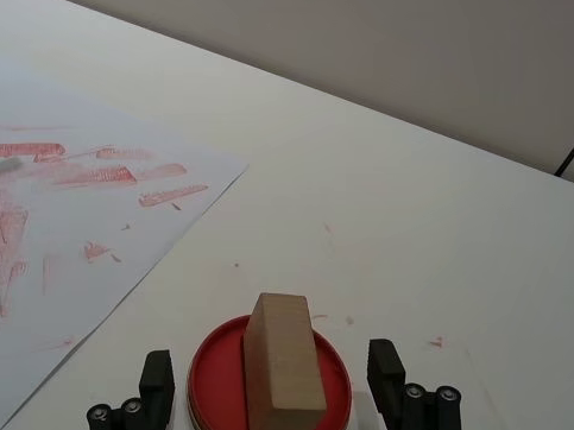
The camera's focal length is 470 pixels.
Operator: Does the point at (565, 387) sit beyond the 10 centimeters mark from the camera?
Robot: Yes
Operator: camera distance: the point at (338, 323) less than the point at (327, 250)?
Robot: Yes
Operator: How far from the camera would you say the point at (64, 365) is?
Robot: 18.1 centimeters
Operator: Tell me if the point at (158, 413) is farther away than the point at (244, 176).
Robot: No
Operator: Could you work out the distance between the point at (158, 413) and the point at (453, 412)?
Robot: 9.4 centimeters
Operator: If I'm looking through this camera, how far away is the point at (453, 412)?
Robot: 14.6 centimeters
Operator: Report the point-to-point distance between the point at (338, 323) and the point at (244, 176).
Robot: 11.7 centimeters
